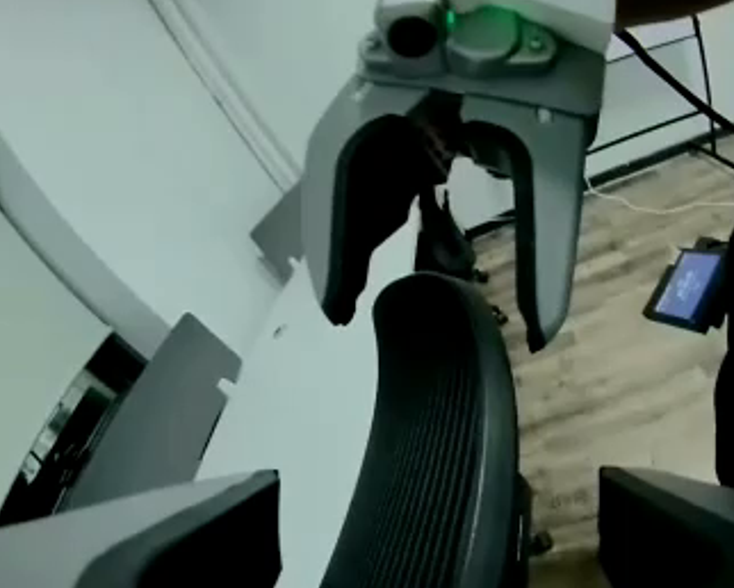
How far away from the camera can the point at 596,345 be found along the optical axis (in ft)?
3.91

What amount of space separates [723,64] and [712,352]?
2.03 m

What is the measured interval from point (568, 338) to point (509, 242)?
949 millimetres

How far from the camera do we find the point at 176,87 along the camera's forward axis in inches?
55.01

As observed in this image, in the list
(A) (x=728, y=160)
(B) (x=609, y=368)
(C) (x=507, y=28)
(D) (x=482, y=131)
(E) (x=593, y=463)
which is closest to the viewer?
(C) (x=507, y=28)

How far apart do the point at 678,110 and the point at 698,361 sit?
1.79m

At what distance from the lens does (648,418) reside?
863 mm

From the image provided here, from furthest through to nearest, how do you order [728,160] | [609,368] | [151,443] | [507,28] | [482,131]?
1. [728,160]
2. [609,368]
3. [151,443]
4. [482,131]
5. [507,28]

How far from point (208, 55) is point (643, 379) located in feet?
8.17

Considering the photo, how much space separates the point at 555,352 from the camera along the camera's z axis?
1304 millimetres

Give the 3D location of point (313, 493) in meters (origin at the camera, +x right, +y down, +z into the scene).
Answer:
(-0.108, 0.357, 0.578)

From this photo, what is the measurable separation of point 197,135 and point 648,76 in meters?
2.50

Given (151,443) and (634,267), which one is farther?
(634,267)

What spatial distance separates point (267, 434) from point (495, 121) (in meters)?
0.82

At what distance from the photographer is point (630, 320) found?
1160 millimetres

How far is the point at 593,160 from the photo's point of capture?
6.084ft

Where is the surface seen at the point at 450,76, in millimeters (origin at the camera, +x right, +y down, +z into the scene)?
(32, -94, 131)

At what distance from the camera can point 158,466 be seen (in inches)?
29.44

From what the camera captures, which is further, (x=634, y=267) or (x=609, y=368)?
(x=634, y=267)

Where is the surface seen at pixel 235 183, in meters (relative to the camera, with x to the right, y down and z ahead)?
(-0.611, -0.503, 1.561)

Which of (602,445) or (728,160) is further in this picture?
(728,160)

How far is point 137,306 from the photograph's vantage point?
0.98 m

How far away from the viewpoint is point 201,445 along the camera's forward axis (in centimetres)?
86.8
